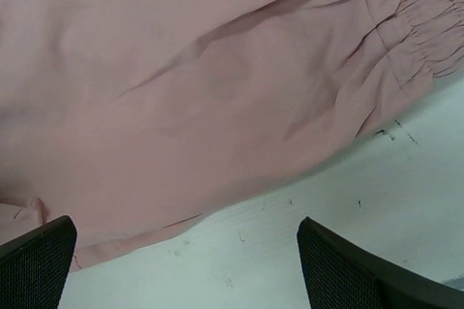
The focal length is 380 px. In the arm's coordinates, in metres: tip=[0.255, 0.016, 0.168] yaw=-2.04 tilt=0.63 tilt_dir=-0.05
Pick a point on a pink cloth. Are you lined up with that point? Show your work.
Pink cloth: at (137, 88)
Going straight down, the gripper lands at: (243, 153)
Gap right in the image ≈ -0.083 m
Gap up in the image ≈ 0.040 m
Image right, in the arm's axes = (cos(yaw), sin(yaw)) = (cos(-2.04), sin(-2.04)) = (-0.452, -0.892)
Image up, in the arm's axes = (-sin(yaw), cos(yaw)) = (0.892, -0.452)
Move = gap right * image right + gap up * image up = -0.083 * (-0.452, -0.892) + 0.040 * (0.892, -0.452) = (0.073, 0.056) m
New position = tip + move = (0.255, 0.016) + (0.073, 0.056) = (0.328, 0.072) m
Length of the move = sqrt(0.073^2 + 0.056^2) = 0.092 m
Lined up (within 0.02 m)? 0.092 >= 0.02, so no
